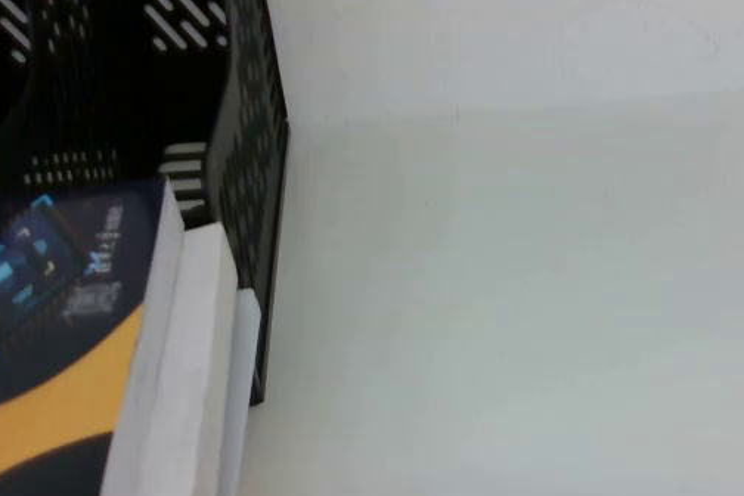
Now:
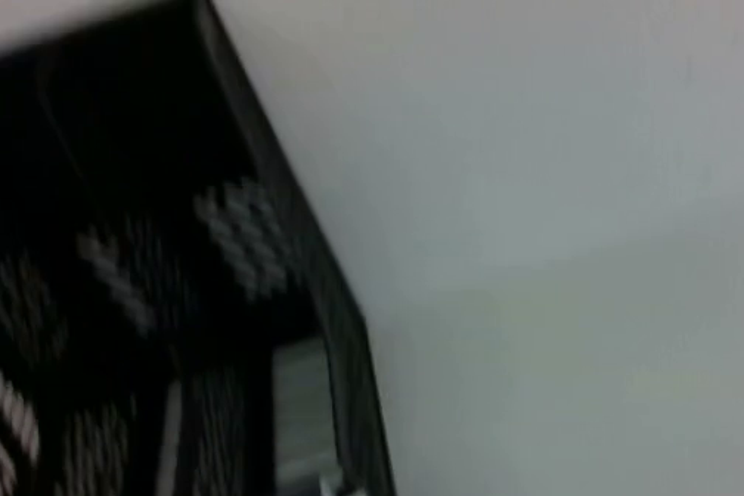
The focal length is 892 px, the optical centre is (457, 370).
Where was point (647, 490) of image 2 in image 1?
[574, 351]
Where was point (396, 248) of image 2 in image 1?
[346, 43]
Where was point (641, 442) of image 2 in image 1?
[579, 302]
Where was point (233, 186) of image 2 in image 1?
out of view
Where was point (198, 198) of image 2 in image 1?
out of view
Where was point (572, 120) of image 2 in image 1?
out of view
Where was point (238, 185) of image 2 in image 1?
out of view
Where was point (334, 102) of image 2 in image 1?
out of view
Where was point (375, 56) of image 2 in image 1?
out of view
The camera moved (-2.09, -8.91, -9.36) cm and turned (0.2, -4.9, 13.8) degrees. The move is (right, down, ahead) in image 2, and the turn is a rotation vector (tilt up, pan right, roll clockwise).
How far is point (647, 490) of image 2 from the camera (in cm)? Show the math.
Same point in image 1: (574, 351)
Lens distortion: small
Corrected for the turn = (574, 351) rotated by (-0.2, 4.9, -13.8) degrees = (644, 317)
Disparity in y = 317 - 490 = -173 px
Pixels from centre = 317 - 370 = -53 px
Depth = (focal length · move down - pixels from centre · move ahead) / disparity = (892 · (-8.91) - (-53) · (-9.36)) / (-173) = (-7947.72 - 496.08) / (-173) = -8443.8 / (-173) = 48.8 cm
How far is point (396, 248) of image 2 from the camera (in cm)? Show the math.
Same point in image 1: (346, 43)
Lens distortion: small
Corrected for the turn = (346, 43) rotated by (-0.2, 4.9, -13.8) degrees = (349, 76)
Disparity in y = 76 - 248 = -172 px
Pixels from centre = 76 - 370 = -294 px
Depth = (focal length · move down - pixels from centre · move ahead) / disparity = (892 · (-8.91) - (-294) · (-9.36)) / (-172) = (-7947.72 - 2751.84) / (-172) = -10699.56 / (-172) = 62.2 cm
